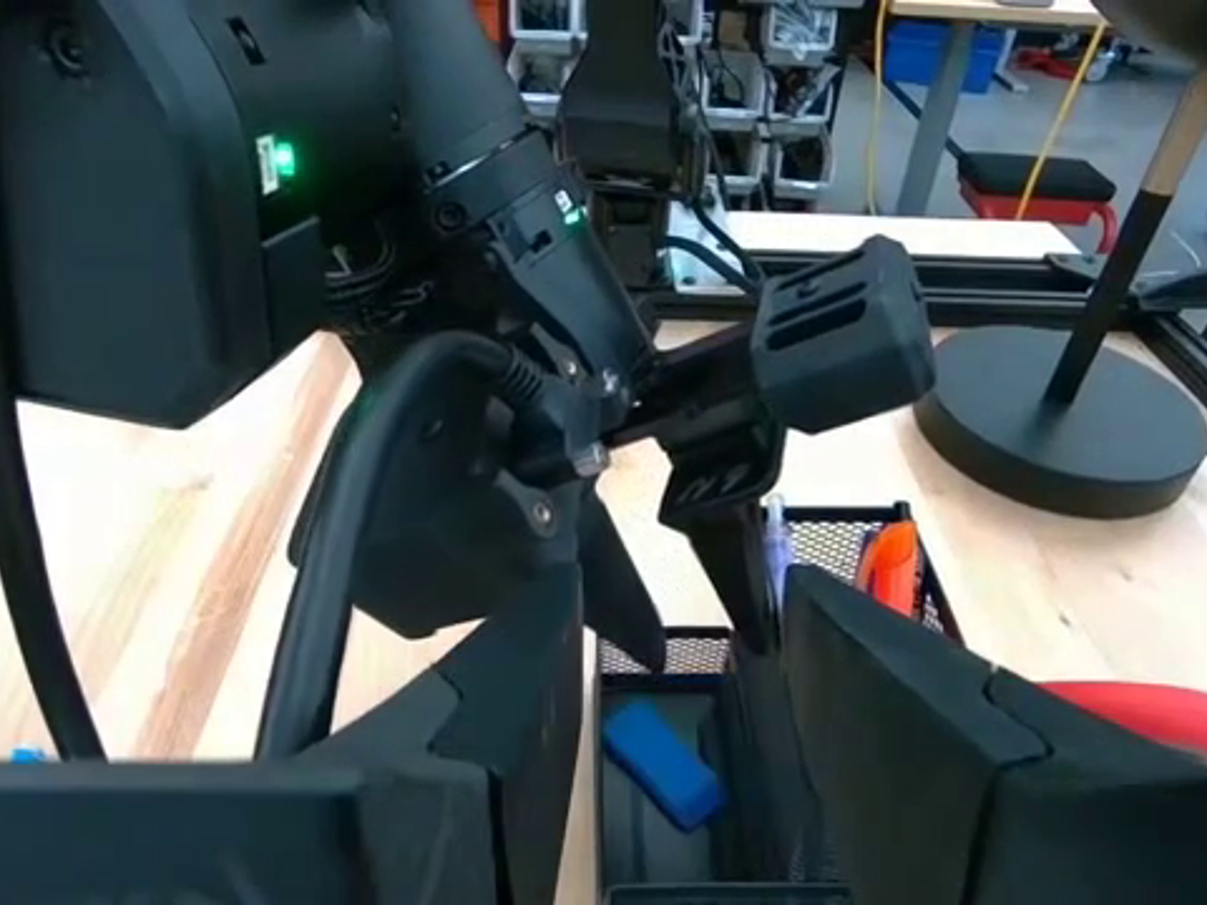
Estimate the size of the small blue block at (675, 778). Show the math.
Physical size: about 4.9 cm
Edges: (615, 715), (710, 815)
Size in pixels = sqrt((710 - 615)^2 + (815 - 715)^2) = 138 px
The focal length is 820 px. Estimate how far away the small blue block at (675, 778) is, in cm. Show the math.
Depth = focal length * physical size / size in pixels = 820 * 4.9 / 138 = 29.1 cm
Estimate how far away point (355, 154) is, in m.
0.131
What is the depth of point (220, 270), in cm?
10.1
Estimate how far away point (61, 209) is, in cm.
10.0
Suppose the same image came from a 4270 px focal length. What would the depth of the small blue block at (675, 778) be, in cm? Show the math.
Depth = focal length * physical size / size in pixels = 4270 * 4.9 / 138 = 151.6 cm
